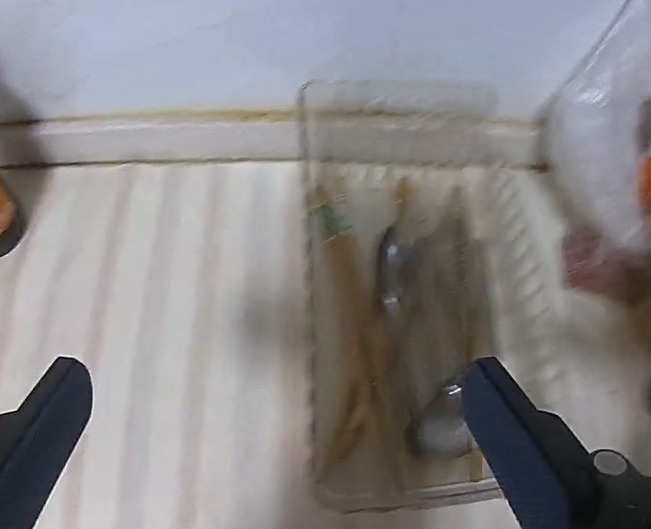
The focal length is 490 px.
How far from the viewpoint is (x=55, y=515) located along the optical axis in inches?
9.93

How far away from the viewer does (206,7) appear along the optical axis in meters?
0.274

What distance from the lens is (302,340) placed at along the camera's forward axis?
0.327 metres

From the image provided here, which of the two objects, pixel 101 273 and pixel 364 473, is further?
pixel 101 273

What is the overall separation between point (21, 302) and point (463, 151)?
37.6 centimetres

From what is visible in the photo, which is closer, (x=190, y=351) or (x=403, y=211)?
(x=190, y=351)

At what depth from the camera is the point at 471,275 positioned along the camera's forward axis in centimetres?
35.4

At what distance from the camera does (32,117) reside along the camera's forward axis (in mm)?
347

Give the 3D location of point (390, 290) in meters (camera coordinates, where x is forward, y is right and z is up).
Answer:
(0.343, 0.046, -0.019)

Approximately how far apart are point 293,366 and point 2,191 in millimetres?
255

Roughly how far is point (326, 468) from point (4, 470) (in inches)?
9.73

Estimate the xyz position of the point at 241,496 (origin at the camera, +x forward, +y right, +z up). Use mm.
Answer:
(275, -49, -146)

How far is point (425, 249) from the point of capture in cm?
36.1

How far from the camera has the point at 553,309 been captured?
0.345 m

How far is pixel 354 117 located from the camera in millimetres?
364

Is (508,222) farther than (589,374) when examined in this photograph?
Yes

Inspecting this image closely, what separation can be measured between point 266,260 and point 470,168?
19.3cm
